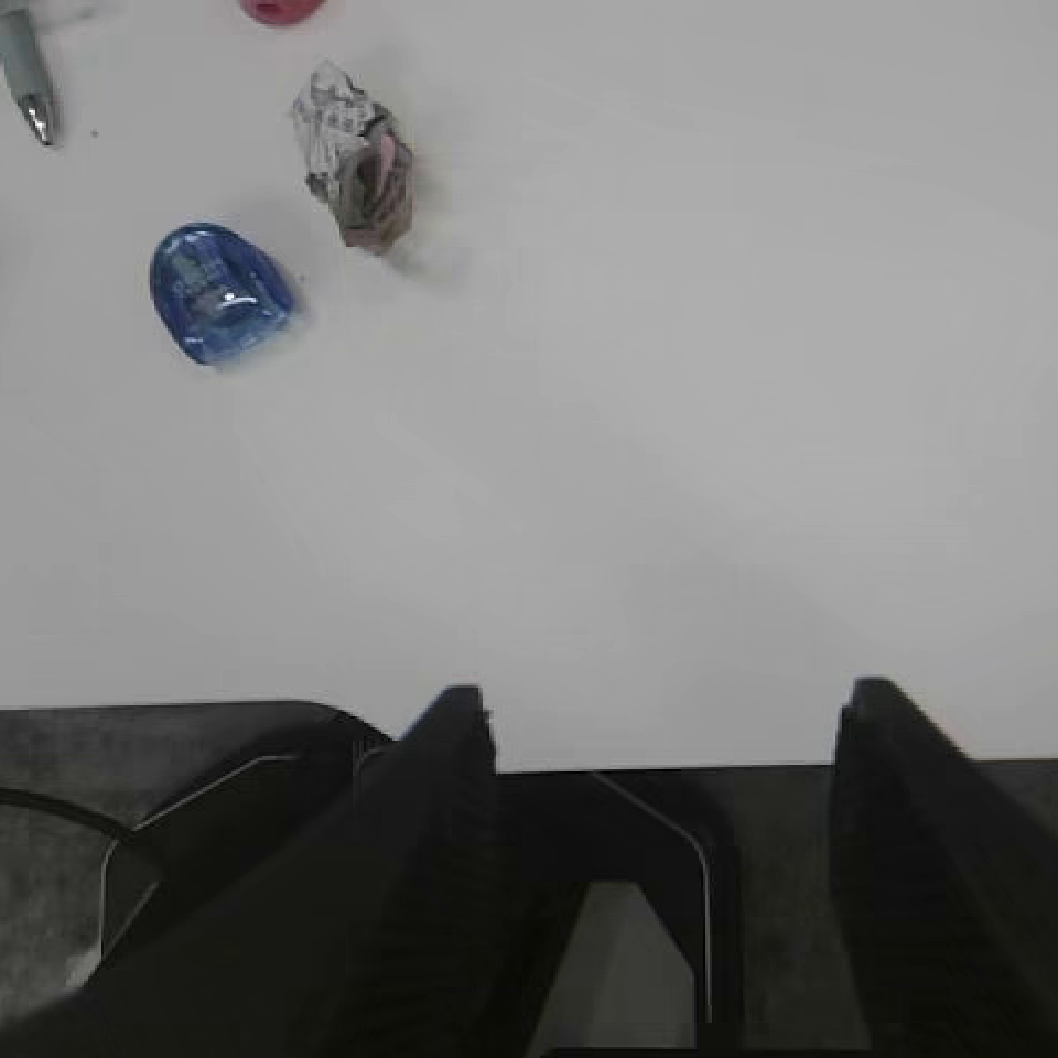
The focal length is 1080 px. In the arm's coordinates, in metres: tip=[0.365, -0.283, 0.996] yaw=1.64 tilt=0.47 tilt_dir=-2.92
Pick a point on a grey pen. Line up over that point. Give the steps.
Grey pen: pixel (14, 38)
Spot straight below the gripper: (702, 597)
Offset right in the image ≈ -0.226 m
Offset up in the image ≈ 0.186 m
Image right, in the arm's axes = (cos(yaw), sin(yaw)) = (cos(1.64), sin(1.64)) = (-0.069, 0.998)
Image up, in the arm's axes = (-sin(yaw), cos(yaw)) = (-0.998, -0.069)
Move = offset right × image right + offset up × image up = -0.226 × (-0.069, 0.998) + 0.186 × (-0.998, -0.069) = (-0.170, -0.238) m
New position = tip + move = (0.365, -0.283) + (-0.170, -0.238) = (0.195, -0.521) m
Distance to move = √((-0.170)² + (-0.238)²) = 0.292 m
Already lined up (within 0.02 m)? 0.292 ≥ 0.02, so no
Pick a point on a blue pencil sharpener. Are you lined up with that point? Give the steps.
Blue pencil sharpener: pixel (219, 296)
Spot straight below the gripper: (702, 597)
Offset right in the image ≈ -0.149 m
Offset up in the image ≈ 0.096 m
Image right, in the arm's axes = (cos(yaw), sin(yaw)) = (cos(1.64), sin(1.64)) = (-0.069, 0.998)
Image up, in the arm's axes = (-sin(yaw), cos(yaw)) = (-0.998, -0.069)
Move = offset right × image right + offset up × image up = -0.149 × (-0.069, 0.998) + 0.096 × (-0.998, -0.069) = (-0.086, -0.155) m
New position = tip + move = (0.365, -0.283) + (-0.086, -0.155) = (0.279, -0.438) m
Distance to move = √((-0.086)² + (-0.155)²) = 0.177 m
Lined up (within 0.02 m)? 0.177 ≥ 0.02, so no
